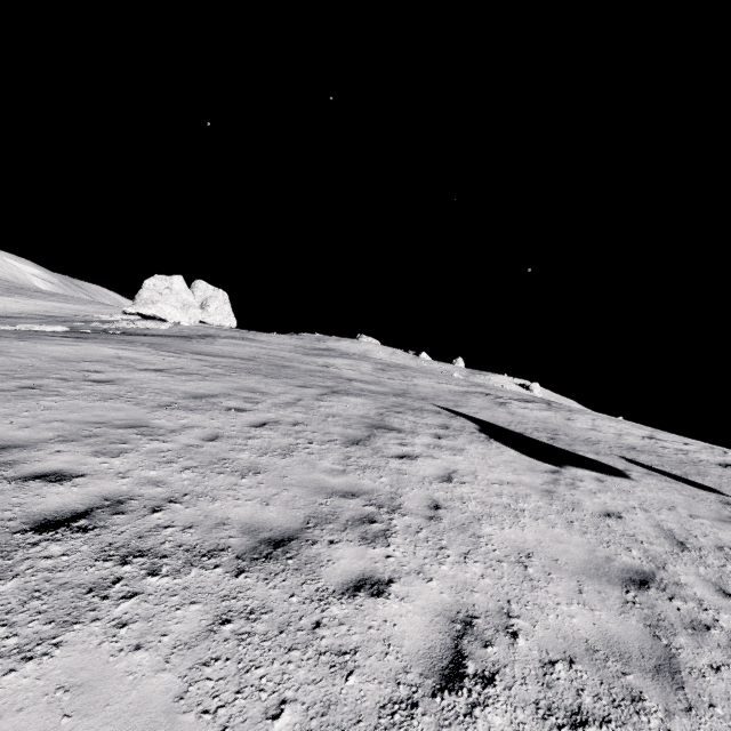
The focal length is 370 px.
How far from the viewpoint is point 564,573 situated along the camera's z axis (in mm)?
4809

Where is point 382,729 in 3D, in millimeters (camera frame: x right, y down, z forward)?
(115, 2521, 2533)

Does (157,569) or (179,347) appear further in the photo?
(179,347)

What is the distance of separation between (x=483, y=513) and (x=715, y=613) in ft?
9.65

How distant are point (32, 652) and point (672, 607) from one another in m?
6.58

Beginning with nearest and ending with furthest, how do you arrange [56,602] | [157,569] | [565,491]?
1. [56,602]
2. [157,569]
3. [565,491]

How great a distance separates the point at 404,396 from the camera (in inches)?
631

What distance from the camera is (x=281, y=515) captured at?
4.77m

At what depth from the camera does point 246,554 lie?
3938mm

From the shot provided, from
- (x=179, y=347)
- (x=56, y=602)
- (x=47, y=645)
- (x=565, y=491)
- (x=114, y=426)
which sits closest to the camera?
(x=47, y=645)

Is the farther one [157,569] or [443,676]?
[157,569]

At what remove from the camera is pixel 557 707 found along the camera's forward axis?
116 inches

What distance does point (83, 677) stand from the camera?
2.46m

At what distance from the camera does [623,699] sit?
3152 millimetres

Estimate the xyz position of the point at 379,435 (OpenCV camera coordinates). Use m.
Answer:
(0.35, 1.74, 9.04)

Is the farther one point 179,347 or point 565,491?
point 179,347

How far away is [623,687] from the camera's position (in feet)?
10.8

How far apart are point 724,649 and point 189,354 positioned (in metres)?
15.2

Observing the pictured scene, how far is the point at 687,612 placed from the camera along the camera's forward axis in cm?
454

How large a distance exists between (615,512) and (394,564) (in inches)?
221

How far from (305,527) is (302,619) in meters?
1.39

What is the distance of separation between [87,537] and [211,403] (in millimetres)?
4994

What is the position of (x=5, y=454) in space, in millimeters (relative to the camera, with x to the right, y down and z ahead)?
(-4787, 1176, 4855)
